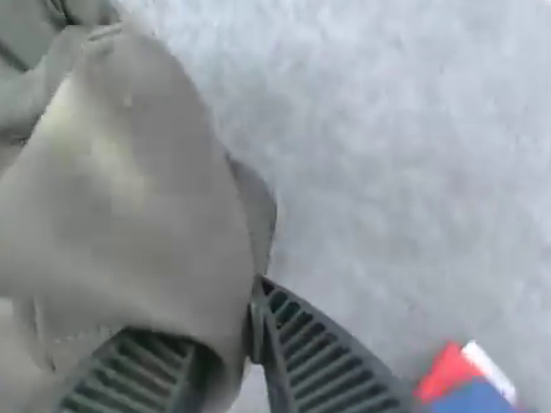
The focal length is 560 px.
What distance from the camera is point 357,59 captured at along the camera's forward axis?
13.19 inches

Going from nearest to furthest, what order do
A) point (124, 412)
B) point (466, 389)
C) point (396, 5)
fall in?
point (124, 412), point (466, 389), point (396, 5)

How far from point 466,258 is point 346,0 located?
0.567ft

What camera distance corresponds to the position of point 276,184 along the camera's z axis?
12.49 inches

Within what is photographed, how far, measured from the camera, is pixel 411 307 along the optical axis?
33.5cm

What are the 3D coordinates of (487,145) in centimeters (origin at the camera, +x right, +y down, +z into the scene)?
(13.4, -3.8, 35.5)

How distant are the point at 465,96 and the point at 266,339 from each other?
272 mm

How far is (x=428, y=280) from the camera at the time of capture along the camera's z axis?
13.34 inches

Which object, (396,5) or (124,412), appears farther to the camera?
(396,5)

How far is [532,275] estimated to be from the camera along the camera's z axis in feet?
1.18

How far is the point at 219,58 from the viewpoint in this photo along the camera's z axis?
31.3 cm

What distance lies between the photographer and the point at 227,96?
31.3 cm

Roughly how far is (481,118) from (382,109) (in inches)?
2.69

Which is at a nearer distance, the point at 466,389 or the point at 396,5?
the point at 466,389

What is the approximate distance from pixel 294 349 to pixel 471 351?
0.25 meters

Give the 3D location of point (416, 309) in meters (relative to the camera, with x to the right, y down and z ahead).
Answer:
(0.084, 0.061, 0.336)

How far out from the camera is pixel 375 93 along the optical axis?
33.7 cm
